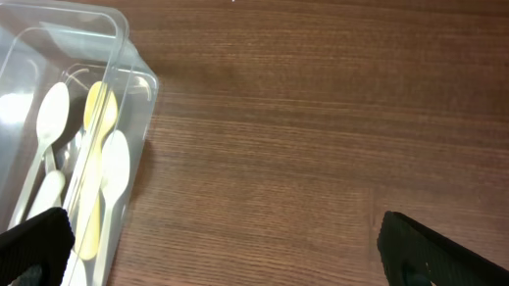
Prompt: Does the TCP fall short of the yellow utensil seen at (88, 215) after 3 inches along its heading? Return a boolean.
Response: True

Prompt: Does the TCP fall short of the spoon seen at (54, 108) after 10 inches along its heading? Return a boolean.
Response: False

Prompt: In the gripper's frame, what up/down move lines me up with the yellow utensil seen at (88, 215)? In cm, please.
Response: You'd move 12.8 centimeters down.

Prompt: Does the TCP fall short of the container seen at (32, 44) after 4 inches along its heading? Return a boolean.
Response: True

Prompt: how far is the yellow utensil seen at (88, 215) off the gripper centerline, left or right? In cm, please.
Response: About 11.9 centimeters to the left, I think.

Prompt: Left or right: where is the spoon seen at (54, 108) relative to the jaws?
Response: Easy: left.

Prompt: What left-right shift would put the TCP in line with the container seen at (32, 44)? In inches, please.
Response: Maybe 7.1 inches to the left.

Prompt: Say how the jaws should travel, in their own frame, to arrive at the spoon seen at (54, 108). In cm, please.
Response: The gripper should go 16.5 centimeters to the left, 5.5 centimeters down and 20.4 centimeters forward.

